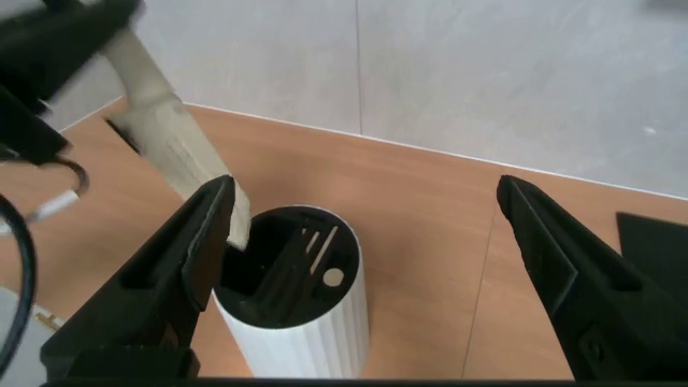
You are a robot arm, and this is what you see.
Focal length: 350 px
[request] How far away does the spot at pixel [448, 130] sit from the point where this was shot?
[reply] About 72.3 centimetres
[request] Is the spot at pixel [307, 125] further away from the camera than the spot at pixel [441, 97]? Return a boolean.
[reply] True
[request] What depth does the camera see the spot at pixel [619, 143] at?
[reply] About 60.3 centimetres
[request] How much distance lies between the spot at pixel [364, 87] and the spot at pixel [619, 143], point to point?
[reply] About 47.1 centimetres
